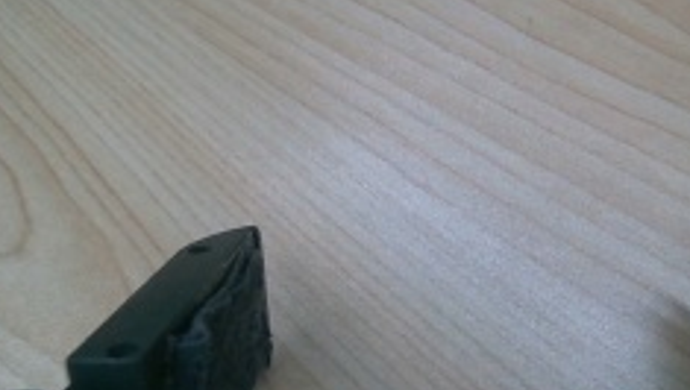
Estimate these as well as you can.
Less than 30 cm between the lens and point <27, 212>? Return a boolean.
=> True
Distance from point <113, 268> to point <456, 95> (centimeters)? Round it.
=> ~7 cm.
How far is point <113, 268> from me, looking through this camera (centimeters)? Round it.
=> ~12 cm.
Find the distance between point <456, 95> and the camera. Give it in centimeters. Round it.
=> ~13 cm.
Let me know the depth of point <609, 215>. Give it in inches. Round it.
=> ~4 in.
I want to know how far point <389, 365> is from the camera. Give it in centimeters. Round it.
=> ~10 cm.
